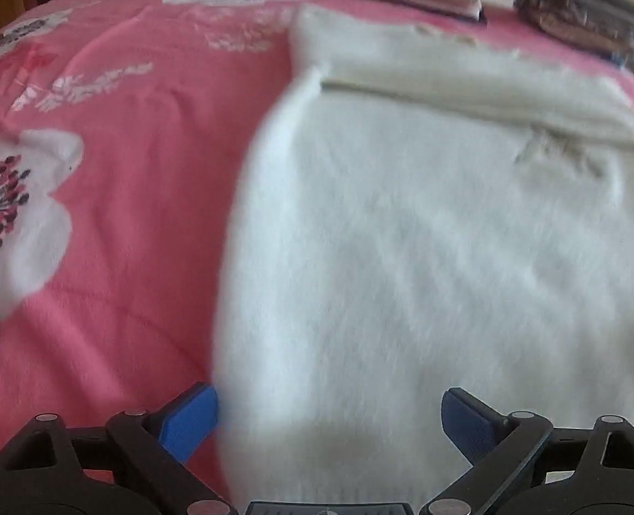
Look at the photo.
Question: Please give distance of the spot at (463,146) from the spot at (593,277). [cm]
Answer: roughly 13.6 centimetres

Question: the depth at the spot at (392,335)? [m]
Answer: roughly 0.183 metres

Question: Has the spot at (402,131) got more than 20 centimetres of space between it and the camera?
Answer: yes

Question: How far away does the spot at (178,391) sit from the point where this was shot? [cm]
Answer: roughly 16.0 centimetres

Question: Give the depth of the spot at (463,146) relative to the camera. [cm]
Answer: roughly 28.9 centimetres

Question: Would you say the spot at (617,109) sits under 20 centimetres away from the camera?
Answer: no

